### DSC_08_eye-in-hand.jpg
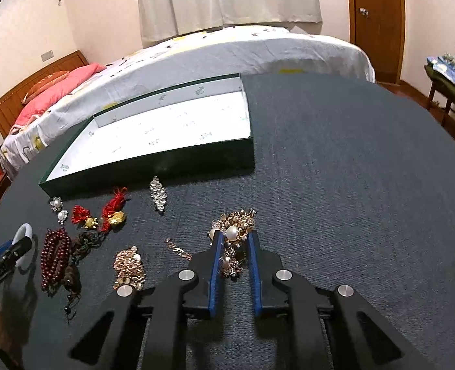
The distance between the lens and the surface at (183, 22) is 1335 mm.
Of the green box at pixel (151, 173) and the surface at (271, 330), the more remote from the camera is the green box at pixel (151, 173).
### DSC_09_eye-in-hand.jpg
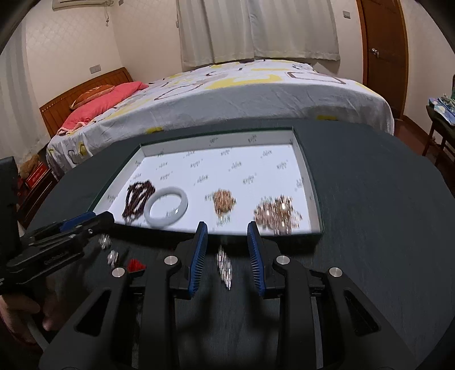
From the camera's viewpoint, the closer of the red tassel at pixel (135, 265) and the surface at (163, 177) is the red tassel at pixel (135, 265).
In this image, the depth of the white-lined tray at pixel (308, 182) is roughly 202 mm.
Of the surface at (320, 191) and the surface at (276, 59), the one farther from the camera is the surface at (276, 59).
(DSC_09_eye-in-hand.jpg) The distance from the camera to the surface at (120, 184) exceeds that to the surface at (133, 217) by 61 mm.
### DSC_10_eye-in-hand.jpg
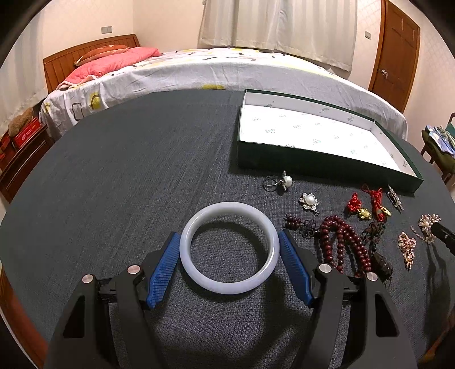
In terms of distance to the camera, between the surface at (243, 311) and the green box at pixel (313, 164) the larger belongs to the green box at pixel (313, 164).
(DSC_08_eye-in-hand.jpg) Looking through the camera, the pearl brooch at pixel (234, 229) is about 132 mm away.
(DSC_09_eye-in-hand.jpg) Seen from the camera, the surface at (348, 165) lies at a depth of 247 mm.
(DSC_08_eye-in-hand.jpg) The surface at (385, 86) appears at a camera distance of 1520 mm.
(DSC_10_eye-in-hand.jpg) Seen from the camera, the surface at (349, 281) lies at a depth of 64 mm.
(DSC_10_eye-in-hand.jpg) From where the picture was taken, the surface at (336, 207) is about 163 mm away.
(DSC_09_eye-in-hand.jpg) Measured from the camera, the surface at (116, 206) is 266 mm away.
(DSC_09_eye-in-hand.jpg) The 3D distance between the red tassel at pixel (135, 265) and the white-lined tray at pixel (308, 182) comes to 230 mm.
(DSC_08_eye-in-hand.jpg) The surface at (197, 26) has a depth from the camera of 1369 mm.
